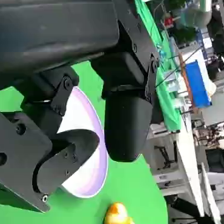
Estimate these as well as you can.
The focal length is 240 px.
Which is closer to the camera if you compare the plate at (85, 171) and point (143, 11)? The plate at (85, 171).
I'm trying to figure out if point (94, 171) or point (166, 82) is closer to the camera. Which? Point (94, 171).
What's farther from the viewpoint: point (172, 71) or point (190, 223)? Point (190, 223).
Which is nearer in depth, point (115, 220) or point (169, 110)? Point (115, 220).
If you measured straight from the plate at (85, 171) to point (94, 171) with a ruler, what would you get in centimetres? 2.4 cm.
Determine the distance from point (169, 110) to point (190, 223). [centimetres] 255.0 cm.
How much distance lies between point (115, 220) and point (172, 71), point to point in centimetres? 82.6 cm.
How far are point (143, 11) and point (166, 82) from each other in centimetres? 32.8 cm.
